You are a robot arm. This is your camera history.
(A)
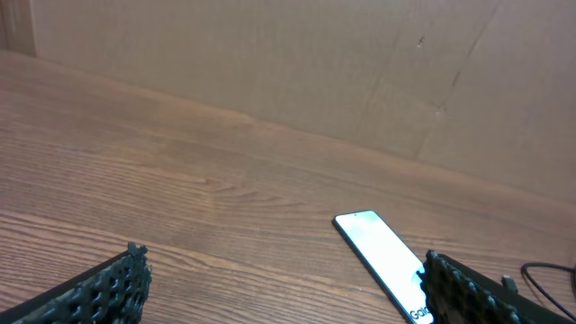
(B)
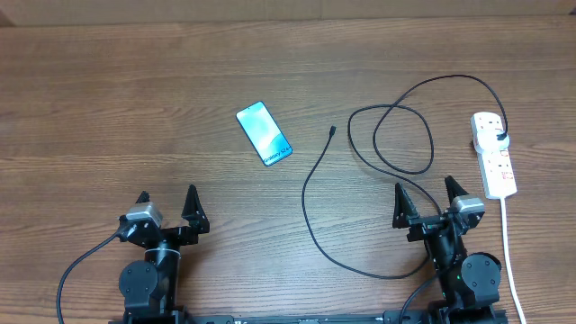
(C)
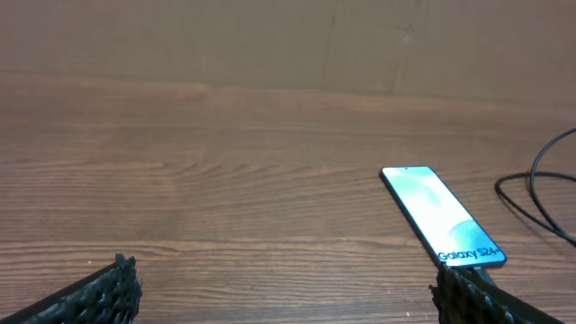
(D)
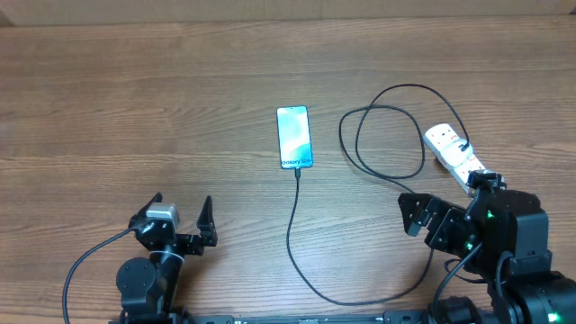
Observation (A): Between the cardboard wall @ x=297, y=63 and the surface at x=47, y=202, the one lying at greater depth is the cardboard wall @ x=297, y=63.
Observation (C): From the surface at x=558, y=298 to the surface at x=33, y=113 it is 66.7 cm.
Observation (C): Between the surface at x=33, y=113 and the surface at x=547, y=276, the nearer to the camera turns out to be the surface at x=547, y=276.
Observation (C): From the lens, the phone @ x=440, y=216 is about 35.1 cm away.
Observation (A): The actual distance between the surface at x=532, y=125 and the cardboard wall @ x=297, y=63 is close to 51.0 cm.
